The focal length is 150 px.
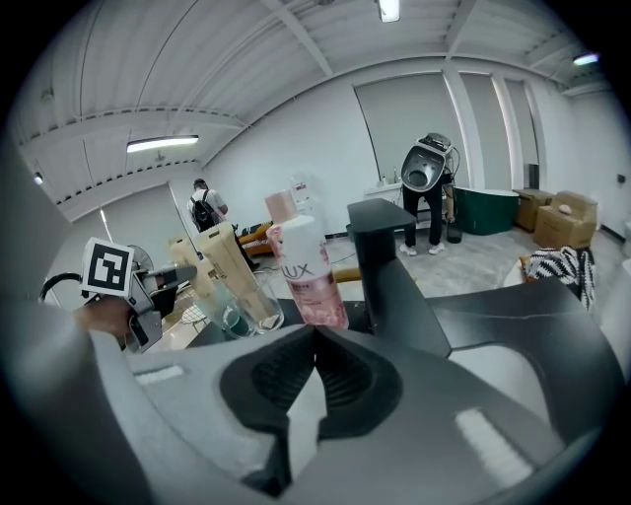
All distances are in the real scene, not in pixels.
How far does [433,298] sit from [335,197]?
2.578 meters

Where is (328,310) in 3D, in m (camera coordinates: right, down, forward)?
(0.016, 0.074, 0.185)

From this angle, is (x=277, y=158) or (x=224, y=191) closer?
(x=277, y=158)

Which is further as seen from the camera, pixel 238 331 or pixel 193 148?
pixel 193 148

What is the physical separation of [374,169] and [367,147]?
370 mm

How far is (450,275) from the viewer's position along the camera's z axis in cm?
113.2

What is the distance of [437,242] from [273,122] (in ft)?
10.974

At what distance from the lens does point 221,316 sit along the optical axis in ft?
0.901

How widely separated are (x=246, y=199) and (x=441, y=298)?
3814 millimetres

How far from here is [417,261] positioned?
148.0 cm

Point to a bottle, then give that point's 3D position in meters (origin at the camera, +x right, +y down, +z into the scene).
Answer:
(307, 281), at (-0.011, 0.033, 0.168)

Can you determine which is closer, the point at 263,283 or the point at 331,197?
the point at 263,283

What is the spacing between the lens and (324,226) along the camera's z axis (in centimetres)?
288.3

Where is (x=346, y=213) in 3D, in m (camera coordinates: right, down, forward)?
(0.548, -0.712, 2.623)

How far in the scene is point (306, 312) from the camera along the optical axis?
0.633 feet

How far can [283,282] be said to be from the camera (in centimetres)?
195.3

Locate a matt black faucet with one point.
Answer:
(380, 248)

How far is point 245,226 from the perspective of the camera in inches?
143.56

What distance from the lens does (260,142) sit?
8.260 ft
